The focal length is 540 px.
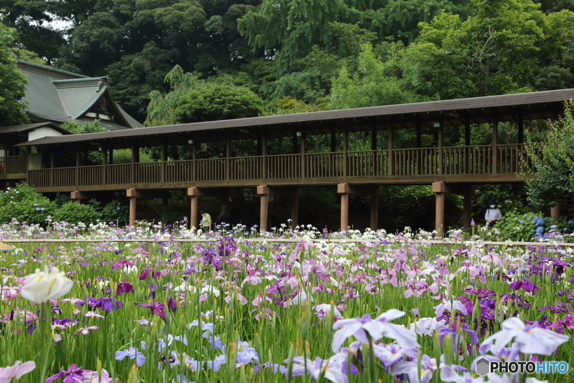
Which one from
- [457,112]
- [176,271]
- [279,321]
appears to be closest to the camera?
[279,321]

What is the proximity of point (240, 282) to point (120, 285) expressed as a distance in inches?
38.3

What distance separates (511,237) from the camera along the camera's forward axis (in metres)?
10.7

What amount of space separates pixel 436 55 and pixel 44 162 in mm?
17434

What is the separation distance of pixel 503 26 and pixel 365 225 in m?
9.84

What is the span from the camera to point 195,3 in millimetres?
42438

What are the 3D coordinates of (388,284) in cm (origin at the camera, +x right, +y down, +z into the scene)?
(60, 55, 319)

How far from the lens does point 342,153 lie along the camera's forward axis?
15773 millimetres

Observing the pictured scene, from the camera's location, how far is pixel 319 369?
108cm

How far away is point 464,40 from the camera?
2233 cm

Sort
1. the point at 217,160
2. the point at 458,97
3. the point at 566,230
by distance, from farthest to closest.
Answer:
the point at 458,97 > the point at 217,160 > the point at 566,230

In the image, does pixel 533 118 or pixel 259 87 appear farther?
pixel 259 87

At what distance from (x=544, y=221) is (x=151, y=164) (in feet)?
43.6

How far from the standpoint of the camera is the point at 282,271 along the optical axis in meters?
2.81

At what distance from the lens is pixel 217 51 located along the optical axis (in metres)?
41.1

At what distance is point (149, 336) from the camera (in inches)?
62.1

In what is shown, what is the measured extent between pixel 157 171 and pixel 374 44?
1637 cm

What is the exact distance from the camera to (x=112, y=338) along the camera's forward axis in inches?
78.0

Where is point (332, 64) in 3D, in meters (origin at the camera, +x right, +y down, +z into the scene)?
(2.34, -6.58, 28.02)

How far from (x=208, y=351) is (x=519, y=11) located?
78.4 feet

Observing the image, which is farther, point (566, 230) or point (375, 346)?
point (566, 230)

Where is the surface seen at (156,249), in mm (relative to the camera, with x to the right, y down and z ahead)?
(-934, 414, 3881)

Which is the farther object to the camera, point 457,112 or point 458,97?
point 458,97
